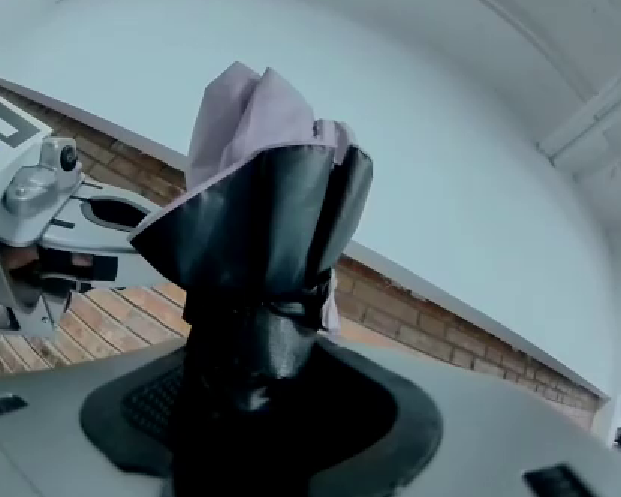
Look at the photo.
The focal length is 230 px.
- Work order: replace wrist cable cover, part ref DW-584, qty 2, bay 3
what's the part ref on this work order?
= DW-584
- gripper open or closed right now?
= I can't tell, because no gripper fingers are clearly identifiable in this view.
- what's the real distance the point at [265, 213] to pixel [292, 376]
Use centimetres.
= 7
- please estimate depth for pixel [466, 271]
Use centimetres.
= 61
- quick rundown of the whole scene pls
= A glossy black, pleated object with a pale lilac inner layer stands in the middle of the view, above a grey surface with a black patch. Silver and white machinery sits at the left. Behind it all are brickwork and a large pale wall or panel, with a white ceiling at the upper right.
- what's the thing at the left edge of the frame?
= It looks like a piece of silver and white machinery, probably part of a robot.
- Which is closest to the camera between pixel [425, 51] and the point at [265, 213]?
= point at [265, 213]
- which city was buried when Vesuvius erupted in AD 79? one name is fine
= Pompeii was buried by the eruption of Vesuvius in AD 79.
